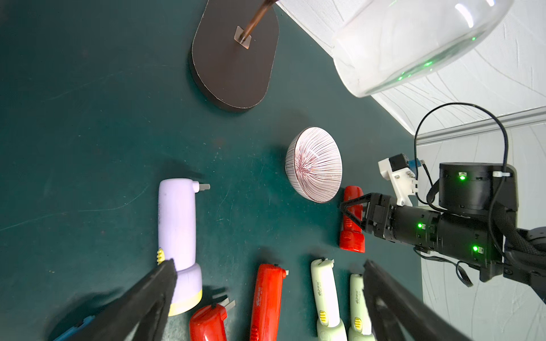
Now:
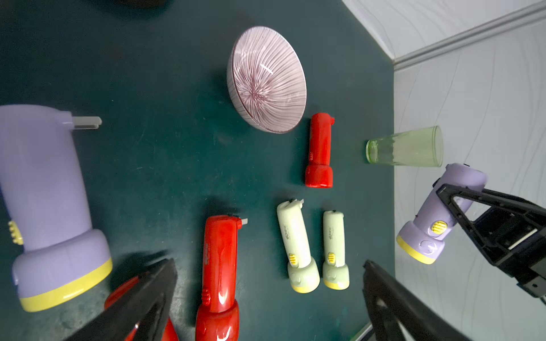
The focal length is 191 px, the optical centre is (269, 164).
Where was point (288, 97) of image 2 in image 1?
[326, 172]
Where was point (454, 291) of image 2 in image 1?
out of view
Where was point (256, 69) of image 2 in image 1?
[304, 150]
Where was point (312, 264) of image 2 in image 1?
[341, 326]
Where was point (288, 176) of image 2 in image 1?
[323, 237]
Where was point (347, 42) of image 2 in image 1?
[373, 124]
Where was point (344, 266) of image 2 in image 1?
[370, 335]
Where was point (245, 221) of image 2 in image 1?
[287, 272]
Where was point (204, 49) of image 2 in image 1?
[270, 135]
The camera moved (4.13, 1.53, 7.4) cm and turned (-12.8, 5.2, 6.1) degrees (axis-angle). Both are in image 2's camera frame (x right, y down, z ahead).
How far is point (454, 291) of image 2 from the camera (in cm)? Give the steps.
Same point in image 1: out of view, so can't triangulate
Depth ~ 52.5 cm
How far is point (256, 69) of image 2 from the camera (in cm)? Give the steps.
Same point in image 1: (304, 150)
Lens distortion: small, but non-square pixels can throw off triangulation
Depth ~ 24.9 cm
